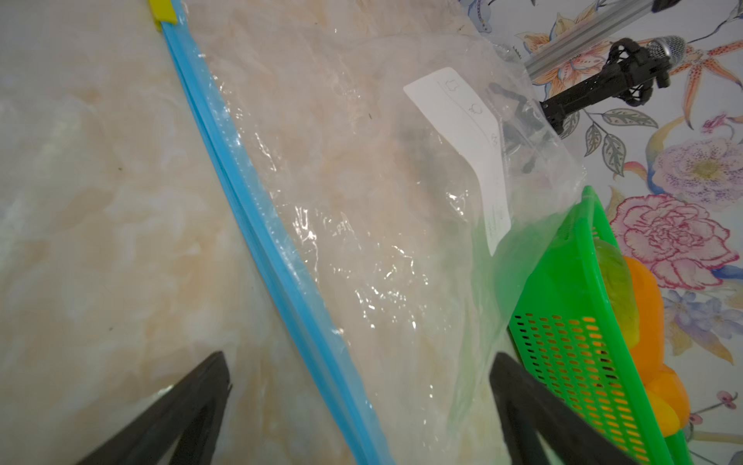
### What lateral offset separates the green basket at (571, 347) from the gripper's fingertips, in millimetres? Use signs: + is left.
-192

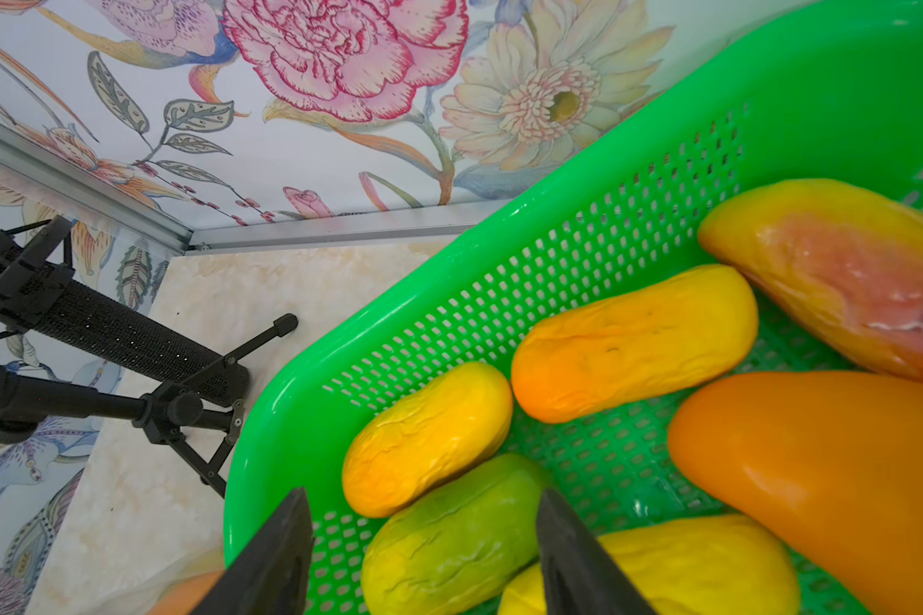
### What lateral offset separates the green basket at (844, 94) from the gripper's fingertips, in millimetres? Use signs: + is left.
-169

